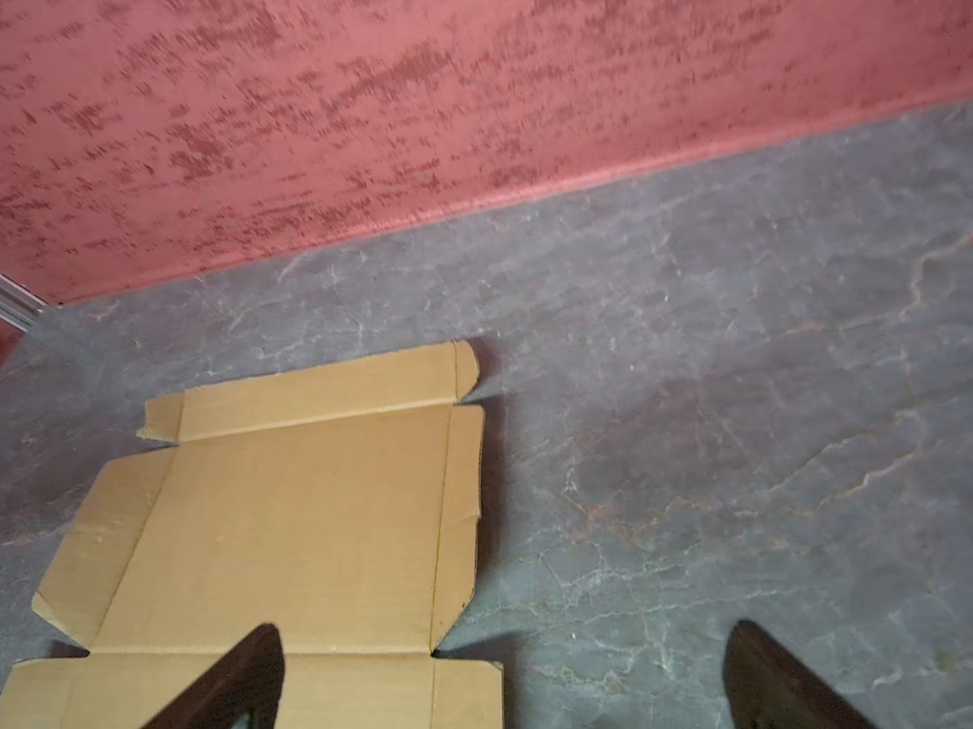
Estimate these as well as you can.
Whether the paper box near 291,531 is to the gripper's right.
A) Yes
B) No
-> B)
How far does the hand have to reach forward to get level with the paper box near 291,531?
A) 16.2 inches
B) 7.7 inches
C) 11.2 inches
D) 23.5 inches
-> B)
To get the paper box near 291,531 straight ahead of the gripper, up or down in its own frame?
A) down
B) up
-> A)
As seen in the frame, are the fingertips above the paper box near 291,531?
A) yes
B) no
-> B)
